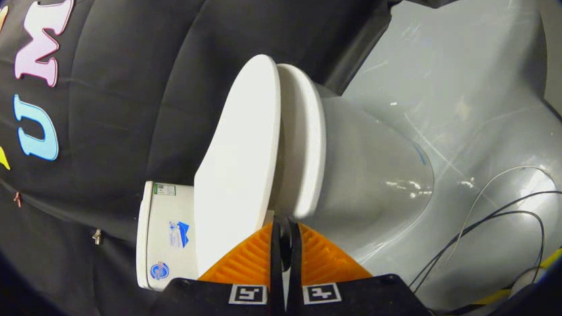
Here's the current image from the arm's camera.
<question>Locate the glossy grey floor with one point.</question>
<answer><457, 67></answer>
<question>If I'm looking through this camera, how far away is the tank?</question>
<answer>roughly 45.9 cm</answer>
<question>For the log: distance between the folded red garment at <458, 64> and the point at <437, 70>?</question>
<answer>no folded red garment in this image</answer>
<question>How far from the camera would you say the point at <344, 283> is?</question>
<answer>roughly 7.4 cm</answer>
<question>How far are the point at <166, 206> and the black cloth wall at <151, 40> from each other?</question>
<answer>roughly 59.9 cm</answer>
